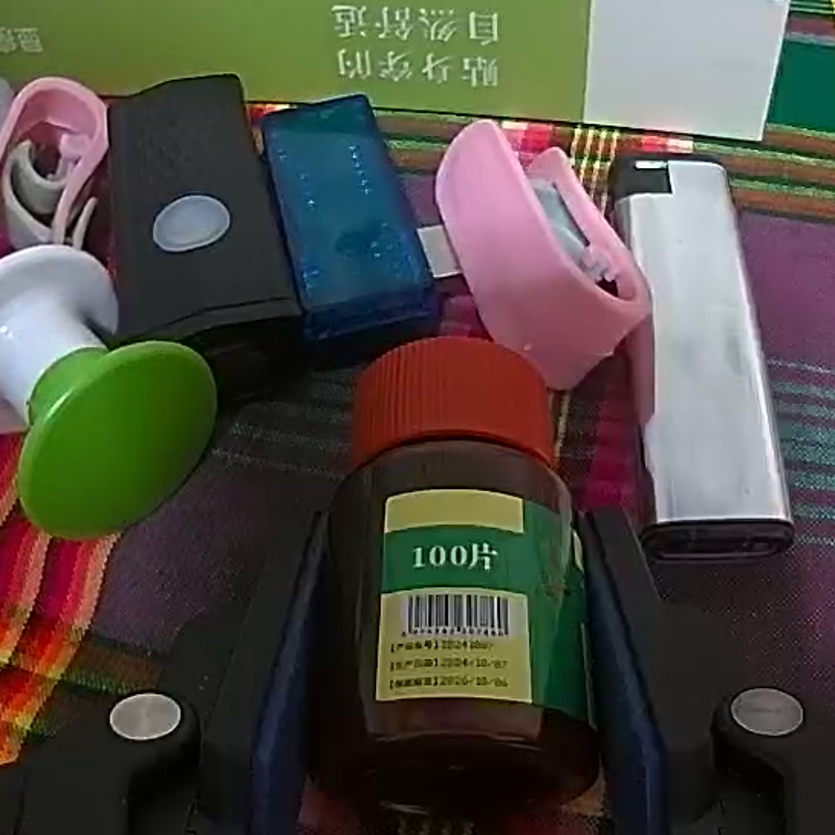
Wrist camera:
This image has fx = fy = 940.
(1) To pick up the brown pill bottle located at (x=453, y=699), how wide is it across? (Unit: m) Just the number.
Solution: 0.027
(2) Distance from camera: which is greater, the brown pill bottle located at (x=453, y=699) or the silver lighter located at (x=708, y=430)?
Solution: silver lighter
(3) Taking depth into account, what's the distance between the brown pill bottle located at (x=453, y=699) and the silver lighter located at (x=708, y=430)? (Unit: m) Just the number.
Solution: 0.062
